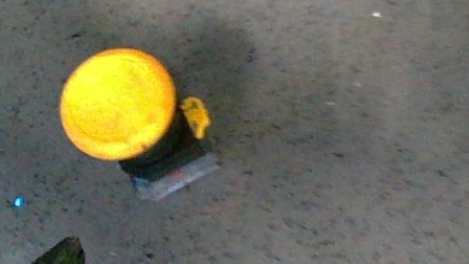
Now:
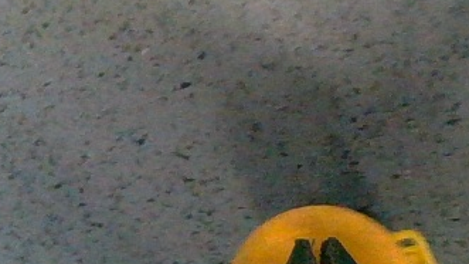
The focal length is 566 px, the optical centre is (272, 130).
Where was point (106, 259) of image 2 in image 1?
[3, 153]
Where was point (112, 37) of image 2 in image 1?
[25, 3]
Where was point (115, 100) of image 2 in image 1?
[22, 44]
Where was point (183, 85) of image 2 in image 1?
[73, 36]
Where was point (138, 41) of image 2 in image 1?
[44, 6]
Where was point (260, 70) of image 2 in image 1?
[126, 26]
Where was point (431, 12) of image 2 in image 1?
out of view
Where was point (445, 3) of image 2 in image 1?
out of view
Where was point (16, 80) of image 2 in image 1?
out of view
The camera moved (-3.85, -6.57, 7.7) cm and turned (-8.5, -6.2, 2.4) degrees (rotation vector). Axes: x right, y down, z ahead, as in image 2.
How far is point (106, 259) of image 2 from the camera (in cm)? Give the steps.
In image 1: (3, 153)
Lens distortion: small
With the camera's turn undone = (3, 153) rotated by (8.5, 6.2, -2.4) degrees = (73, 79)
Disparity in y = 79 - 259 = -180 px
Pixels from centre = 79 - 130 = -51 px
Depth = (focal length · move down - pixels from centre · move ahead) / disparity = (566 · (-6.57) - (-51) · 7.7) / (-180) = (-3718.62 - (-392.7)) / (-180) = -3325.92 / (-180) = 18.5 cm
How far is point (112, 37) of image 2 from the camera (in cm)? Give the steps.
In image 1: (25, 3)
Lens distortion: small
With the camera's turn undone = (25, 3) rotated by (8.5, 6.2, -2.4) degrees = (79, -72)
Disparity in y = -72 - 37 = -109 px
Pixels from centre = -72 - 130 = -202 px
Depth = (focal length · move down - pixels from centre · move ahead) / disparity = (566 · (-6.57) - (-202) · 7.7) / (-109) = (-3718.62 - (-1555.4)) / (-109) = -2163.22 / (-109) = 19.8 cm
